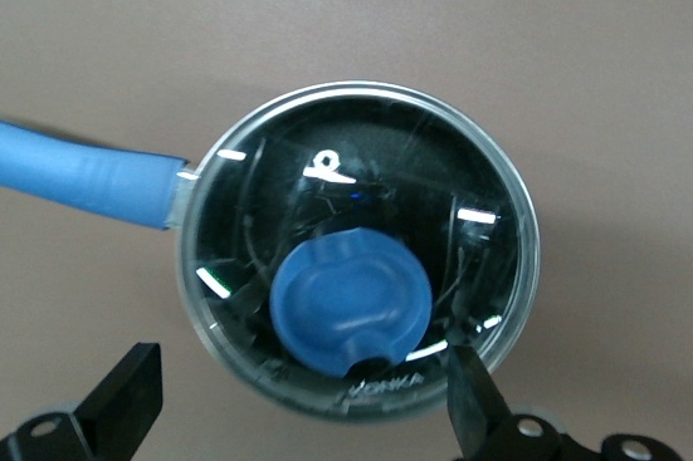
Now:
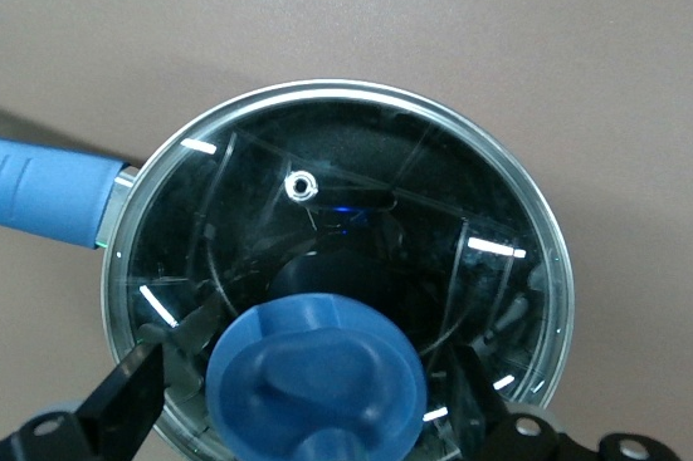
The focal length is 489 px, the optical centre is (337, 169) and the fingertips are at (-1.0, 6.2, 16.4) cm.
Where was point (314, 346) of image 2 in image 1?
[349, 269]
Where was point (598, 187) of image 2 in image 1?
[561, 157]
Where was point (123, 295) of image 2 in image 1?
[191, 272]
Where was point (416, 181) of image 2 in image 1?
[413, 164]
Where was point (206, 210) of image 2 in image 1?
[244, 202]
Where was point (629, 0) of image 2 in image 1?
[571, 4]
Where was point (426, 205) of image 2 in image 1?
[422, 184]
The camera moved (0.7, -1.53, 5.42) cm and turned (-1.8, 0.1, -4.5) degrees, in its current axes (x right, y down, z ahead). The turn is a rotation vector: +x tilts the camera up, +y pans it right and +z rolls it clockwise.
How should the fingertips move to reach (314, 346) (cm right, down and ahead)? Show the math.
In image 1: (349, 269)
Lens distortion: small
Without the rotation = (349, 269) rotated by (1.8, -0.1, 4.5) degrees = (341, 254)
Parallax in y = 254 − 346 = -92 px
Pixels from centre = 254 − 169 = 85 px
Depth = (focal length × move down − pixels from centre × move ahead) / parallax = (489 × (-1.53) − 85 × 5.42) / (-92) = (-748.17 − 460.7) / (-92) = -1208.87 / (-92) = 13.1 cm
Right of the camera = (x − centre x) × depth / focal length = (314 − 337) × 13.1 / 489 = -0.6 cm
Down from the camera = (y − centre y) × depth / focal length = (346 − 169) × 13.1 / 489 = 4.7 cm
Offset = (right, down, depth) − fingertips = (-0.6, 4.7, 13.1) − (-1.0, 6.2, 16.4) = (0.4, -1.5, -3.3) cm
Is that point where the fingertips would close? maybe
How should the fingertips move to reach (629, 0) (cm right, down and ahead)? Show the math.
In image 1: (571, 4)
Lens distortion: small
Without the rotation = (571, 4) rotated by (1.8, -0.1, 4.5) degrees = (585, 6)
Parallax in x = 585 − 629 = -44 px
Pixels from centre = 585 − 337 = 248 px
Depth = (focal length × move right − pixels from centre × move ahead) / parallax = (489 × 0.7 − 248 × 5.42) / (-44) = (342.3 − 1344.16) / (-44) = -1001.86 / (-44) = 22.8 cm
Right of the camera ≈ 13.8 cm
Down from the camera ≈ -8.0 cm
Offset = (right, down, depth) − fingertips = (13.8, -8.0, 22.8) − (-1.0, 6.2, 16.4) = (14.8, -14.2, 6.4) cm
Is that point where the fingertips would close? no
